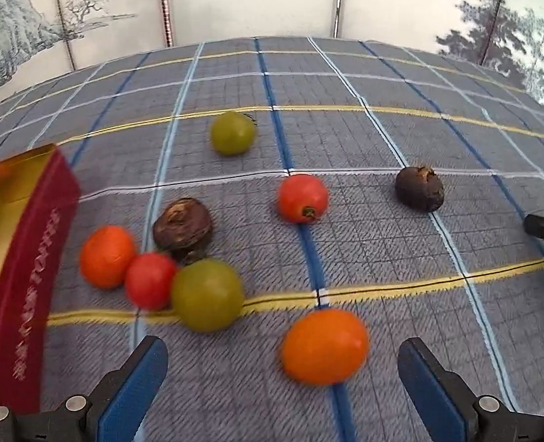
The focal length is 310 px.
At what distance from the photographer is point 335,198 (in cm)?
21.8

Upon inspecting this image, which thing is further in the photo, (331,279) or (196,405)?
(331,279)

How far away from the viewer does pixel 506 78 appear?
21.75 inches

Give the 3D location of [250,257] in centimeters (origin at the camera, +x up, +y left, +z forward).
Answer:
(-2.2, 1.3, 18.3)

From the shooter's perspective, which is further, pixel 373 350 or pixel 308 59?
pixel 308 59

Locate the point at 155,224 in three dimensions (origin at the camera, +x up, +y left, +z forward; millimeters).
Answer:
(-1, 71, 177)

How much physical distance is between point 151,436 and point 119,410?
2.88 inches

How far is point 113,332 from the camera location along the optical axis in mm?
148

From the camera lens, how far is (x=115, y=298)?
0.535 feet

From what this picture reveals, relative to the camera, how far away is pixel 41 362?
0.130 meters

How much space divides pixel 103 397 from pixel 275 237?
0.470 feet

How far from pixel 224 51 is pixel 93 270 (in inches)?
17.57

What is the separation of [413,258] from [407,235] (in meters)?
0.019

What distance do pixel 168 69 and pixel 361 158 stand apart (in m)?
0.345

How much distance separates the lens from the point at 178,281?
0.141 metres

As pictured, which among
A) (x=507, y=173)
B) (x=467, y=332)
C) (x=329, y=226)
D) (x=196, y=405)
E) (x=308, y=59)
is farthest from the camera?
(x=308, y=59)

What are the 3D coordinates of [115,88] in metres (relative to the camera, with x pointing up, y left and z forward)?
(0.205, 0.234, 0.385)

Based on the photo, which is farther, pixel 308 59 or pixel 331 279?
pixel 308 59

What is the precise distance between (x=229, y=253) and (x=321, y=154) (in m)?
0.123

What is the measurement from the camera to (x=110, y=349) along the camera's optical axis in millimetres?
141

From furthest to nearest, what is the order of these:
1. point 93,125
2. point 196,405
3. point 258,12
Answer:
point 258,12 > point 93,125 > point 196,405

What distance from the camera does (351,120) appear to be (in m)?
0.297

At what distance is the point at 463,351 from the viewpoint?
13.8 cm
